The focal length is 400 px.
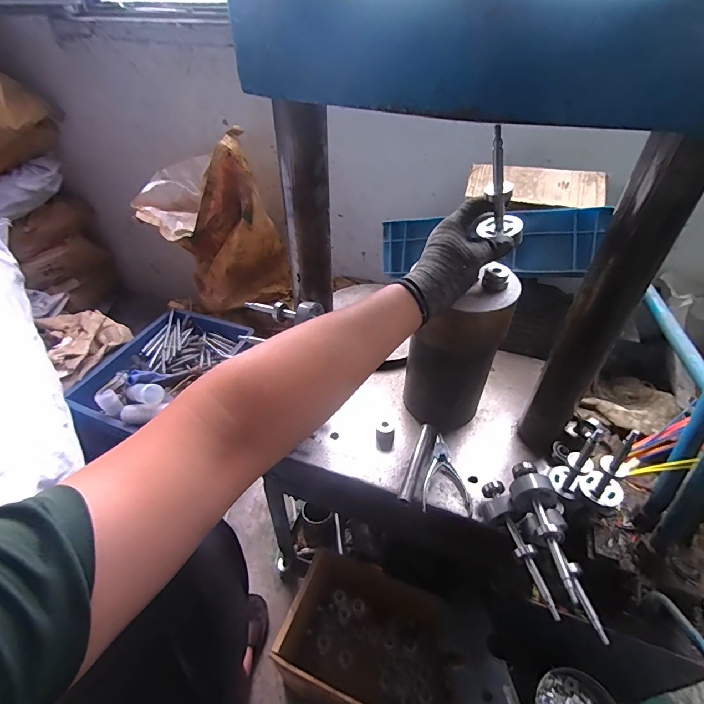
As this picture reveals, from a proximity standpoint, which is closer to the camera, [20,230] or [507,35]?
[507,35]

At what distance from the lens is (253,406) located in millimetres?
308

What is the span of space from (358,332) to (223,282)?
0.928 metres

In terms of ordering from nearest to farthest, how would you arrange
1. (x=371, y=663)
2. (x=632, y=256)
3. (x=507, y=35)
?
(x=507, y=35) < (x=632, y=256) < (x=371, y=663)

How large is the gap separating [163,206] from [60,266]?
0.574 m

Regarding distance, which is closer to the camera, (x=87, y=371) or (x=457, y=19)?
(x=457, y=19)

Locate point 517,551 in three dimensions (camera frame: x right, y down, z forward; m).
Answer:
(0.204, 0.246, 0.493)

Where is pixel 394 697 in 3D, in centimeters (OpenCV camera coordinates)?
(7.8, 62.7, 72.4)

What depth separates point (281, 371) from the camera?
33.1cm

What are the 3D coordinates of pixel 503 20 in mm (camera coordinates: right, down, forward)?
(113, -249, 299)

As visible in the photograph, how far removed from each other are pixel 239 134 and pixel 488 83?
87.6cm

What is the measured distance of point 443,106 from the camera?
13.59 inches

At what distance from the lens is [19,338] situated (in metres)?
0.822

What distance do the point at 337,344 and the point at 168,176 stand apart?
1038 millimetres

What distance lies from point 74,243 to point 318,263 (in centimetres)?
131.8

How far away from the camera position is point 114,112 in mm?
1249

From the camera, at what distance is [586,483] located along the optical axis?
1.822 ft

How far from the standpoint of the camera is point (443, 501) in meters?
0.579

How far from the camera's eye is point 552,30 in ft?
0.954

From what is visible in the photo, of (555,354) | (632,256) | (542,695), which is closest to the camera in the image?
(632,256)

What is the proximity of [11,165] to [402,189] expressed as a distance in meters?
1.222

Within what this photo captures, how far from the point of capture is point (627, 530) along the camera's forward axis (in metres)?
0.633

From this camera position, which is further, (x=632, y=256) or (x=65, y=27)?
(x=65, y=27)
